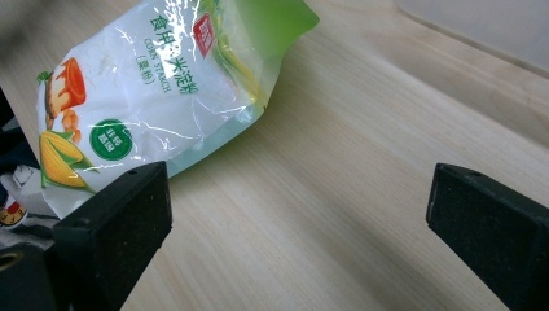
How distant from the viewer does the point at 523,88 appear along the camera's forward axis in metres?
0.140

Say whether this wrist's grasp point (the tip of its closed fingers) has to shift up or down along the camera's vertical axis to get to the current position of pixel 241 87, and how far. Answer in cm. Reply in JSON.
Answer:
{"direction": "up", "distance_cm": 4.3}

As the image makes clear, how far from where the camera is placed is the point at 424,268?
132 millimetres

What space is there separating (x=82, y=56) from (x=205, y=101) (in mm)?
98

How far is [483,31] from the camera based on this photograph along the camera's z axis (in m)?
0.153

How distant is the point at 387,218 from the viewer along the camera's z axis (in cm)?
14.4

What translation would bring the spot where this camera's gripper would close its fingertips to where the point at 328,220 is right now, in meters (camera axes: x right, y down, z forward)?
(0.021, 0.029, 0.040)

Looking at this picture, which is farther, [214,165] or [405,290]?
[214,165]

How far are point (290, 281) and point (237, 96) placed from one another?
103 millimetres

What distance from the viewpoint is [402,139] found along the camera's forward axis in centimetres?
15.3

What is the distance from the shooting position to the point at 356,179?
0.507 feet

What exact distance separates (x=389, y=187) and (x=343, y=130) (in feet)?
0.135

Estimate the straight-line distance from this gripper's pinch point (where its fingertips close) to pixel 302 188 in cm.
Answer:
5.3

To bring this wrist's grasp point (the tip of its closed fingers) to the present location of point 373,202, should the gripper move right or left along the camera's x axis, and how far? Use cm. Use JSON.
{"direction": "right", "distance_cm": 4.4}

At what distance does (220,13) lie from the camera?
0.512 feet

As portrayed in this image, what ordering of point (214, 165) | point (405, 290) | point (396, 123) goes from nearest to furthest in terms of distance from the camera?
1. point (405, 290)
2. point (396, 123)
3. point (214, 165)

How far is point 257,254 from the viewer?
160 mm

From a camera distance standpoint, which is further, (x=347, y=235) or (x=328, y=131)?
(x=328, y=131)

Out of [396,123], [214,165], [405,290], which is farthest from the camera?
[214,165]

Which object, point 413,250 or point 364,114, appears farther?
point 364,114

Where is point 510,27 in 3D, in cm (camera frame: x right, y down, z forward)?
(12.7, -6.8, 15.0)

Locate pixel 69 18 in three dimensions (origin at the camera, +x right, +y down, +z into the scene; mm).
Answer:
(-227, -151, 310)

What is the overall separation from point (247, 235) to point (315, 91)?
0.098 m

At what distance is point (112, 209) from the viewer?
0.064 metres

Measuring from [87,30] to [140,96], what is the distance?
0.191 m

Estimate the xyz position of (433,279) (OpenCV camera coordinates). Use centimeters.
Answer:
(7.4, 5.8, 13.0)

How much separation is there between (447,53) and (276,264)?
153 millimetres
